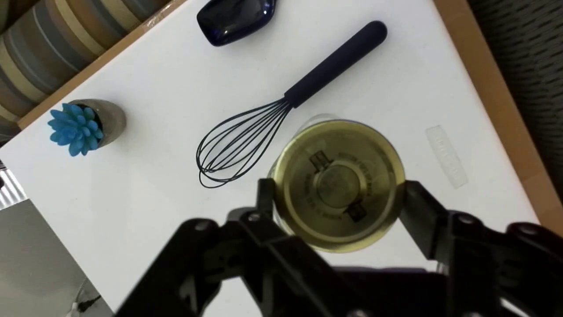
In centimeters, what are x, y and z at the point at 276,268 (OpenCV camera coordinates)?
(-0.2, 3.1, 9.2)

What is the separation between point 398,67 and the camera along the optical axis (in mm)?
347

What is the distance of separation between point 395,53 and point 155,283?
33.5 centimetres

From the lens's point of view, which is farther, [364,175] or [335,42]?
[335,42]

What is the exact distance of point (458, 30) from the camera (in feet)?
1.177

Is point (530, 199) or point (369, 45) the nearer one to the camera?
point (369, 45)

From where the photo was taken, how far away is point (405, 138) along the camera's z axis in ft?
1.196

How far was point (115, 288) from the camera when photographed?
521 millimetres

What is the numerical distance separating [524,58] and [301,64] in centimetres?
26.1

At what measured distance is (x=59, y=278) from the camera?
870mm

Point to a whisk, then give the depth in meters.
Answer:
(290, 99), 0.364 meters

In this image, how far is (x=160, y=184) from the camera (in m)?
0.450

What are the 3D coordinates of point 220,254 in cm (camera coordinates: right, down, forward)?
(-2.1, 3.2, 11.0)

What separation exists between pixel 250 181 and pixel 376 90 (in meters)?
0.189

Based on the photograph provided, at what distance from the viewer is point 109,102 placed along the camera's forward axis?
40.8cm

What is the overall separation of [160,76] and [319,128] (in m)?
0.311

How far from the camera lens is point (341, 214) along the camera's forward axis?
0.159m

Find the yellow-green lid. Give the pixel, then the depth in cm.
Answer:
[338,184], 16.0 cm
